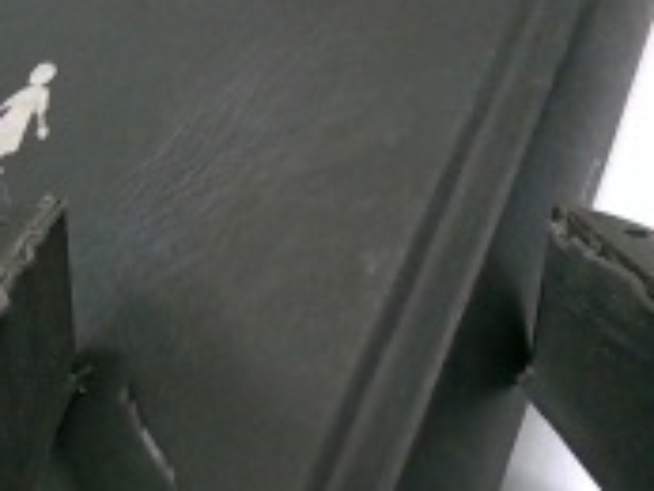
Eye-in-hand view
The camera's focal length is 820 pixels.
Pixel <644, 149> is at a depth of 16cm.
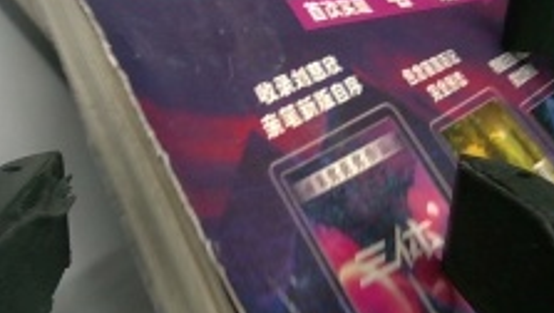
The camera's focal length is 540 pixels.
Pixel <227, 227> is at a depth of 9cm.
